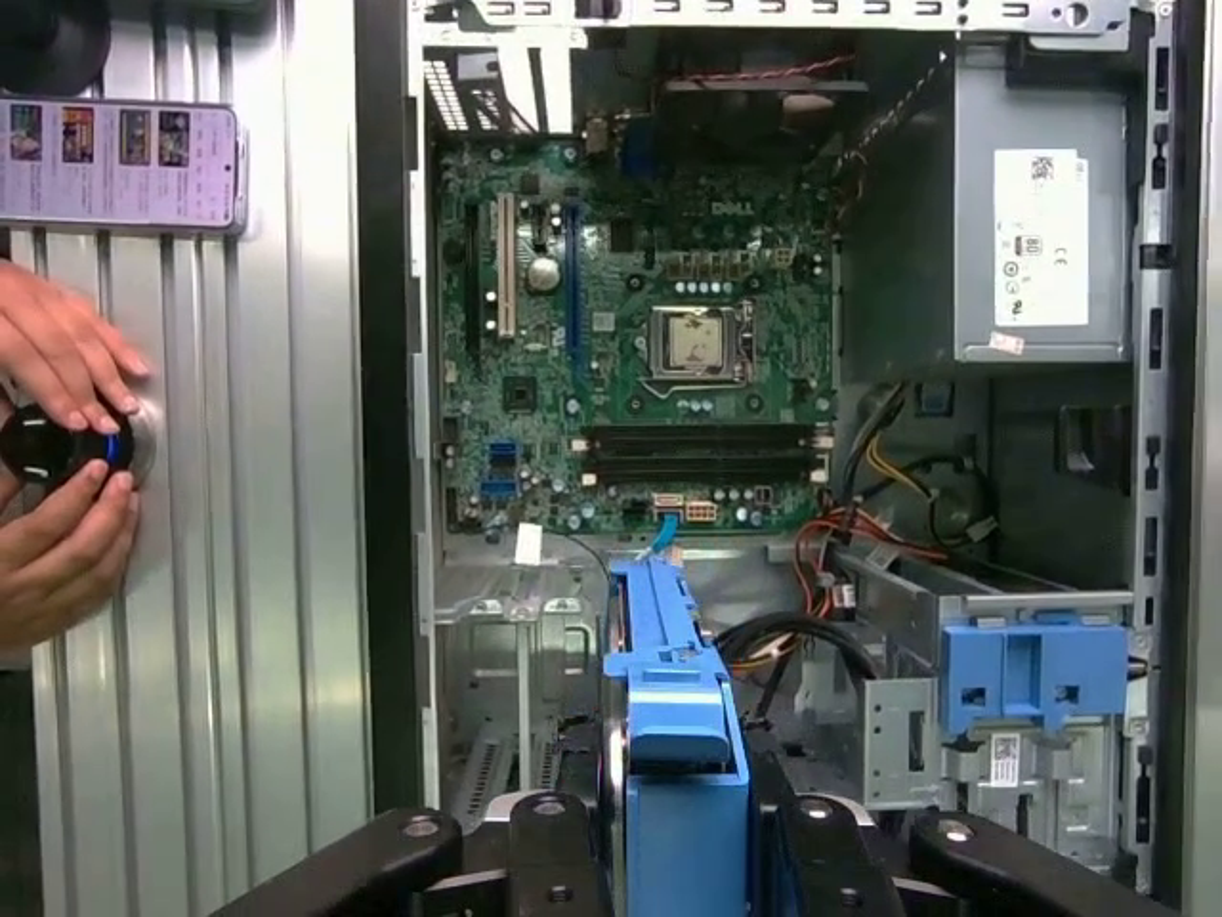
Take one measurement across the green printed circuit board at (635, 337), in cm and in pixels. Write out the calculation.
True size ≈ 22.0 cm
Opposite edges: (635, 178), (635, 533)
Apparent size = 533 − 178 = 355 px
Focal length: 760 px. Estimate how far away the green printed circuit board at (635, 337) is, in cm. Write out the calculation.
Depth = focal length × true size / apparent size = 760 × 22.0 / 355 = 47.1 cm
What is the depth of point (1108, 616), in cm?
33.8
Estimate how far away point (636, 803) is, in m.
0.127
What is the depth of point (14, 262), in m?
0.469
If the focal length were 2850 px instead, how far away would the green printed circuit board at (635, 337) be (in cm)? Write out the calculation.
Depth = focal length × true size / apparent size = 2850 × 22.0 / 355 = 176.6 cm
